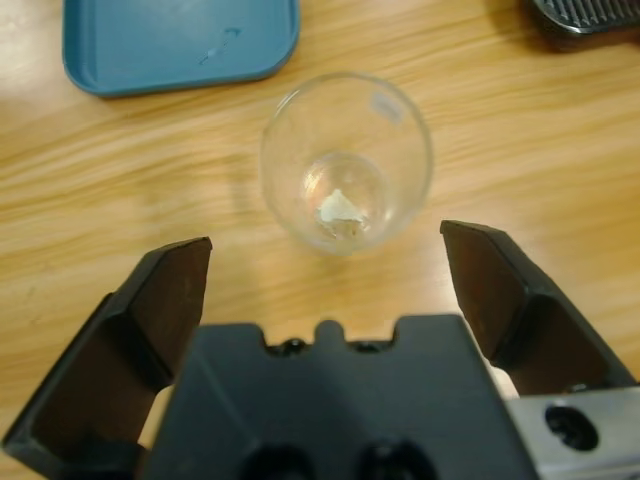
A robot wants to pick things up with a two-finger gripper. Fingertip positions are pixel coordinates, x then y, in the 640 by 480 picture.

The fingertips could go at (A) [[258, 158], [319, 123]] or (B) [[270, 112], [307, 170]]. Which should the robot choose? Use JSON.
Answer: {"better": "B", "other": "finger_hits_object"}

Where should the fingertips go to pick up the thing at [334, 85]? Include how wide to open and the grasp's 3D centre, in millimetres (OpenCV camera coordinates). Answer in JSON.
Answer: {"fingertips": [[252, 200], [427, 206]], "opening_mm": 90, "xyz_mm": [6, -29, 153]}

